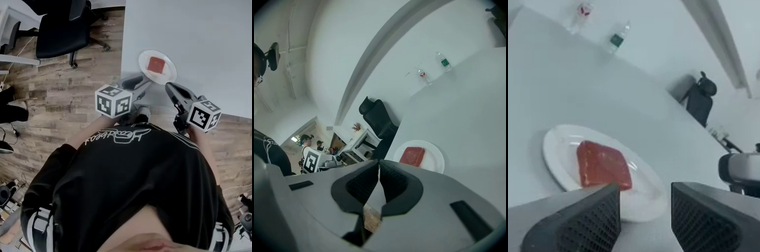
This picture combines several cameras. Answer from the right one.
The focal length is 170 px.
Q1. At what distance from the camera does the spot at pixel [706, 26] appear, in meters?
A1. 1.181 meters

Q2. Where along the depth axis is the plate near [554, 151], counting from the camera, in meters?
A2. 0.167 meters

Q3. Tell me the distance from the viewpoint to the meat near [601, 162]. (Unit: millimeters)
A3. 193 millimeters

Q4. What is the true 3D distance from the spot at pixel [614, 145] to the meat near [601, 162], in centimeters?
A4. 5.9 centimeters

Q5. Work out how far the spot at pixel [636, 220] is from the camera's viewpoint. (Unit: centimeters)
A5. 16.7 centimeters

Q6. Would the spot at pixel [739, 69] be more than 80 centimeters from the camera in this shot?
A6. yes

